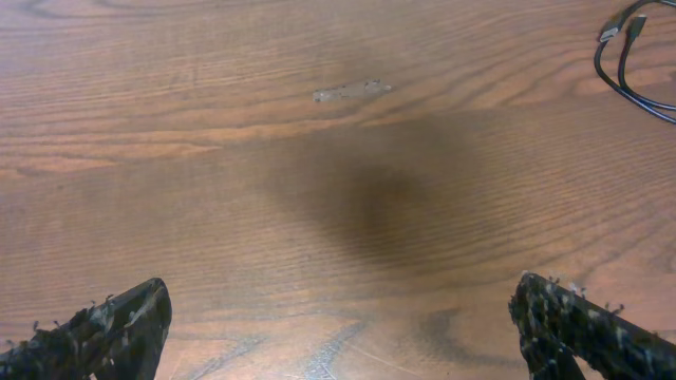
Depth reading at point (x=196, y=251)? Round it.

About 0.30 m.

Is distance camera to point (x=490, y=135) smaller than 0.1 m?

No.

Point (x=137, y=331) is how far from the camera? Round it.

About 0.08 m.

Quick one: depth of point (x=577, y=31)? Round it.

About 0.38 m.

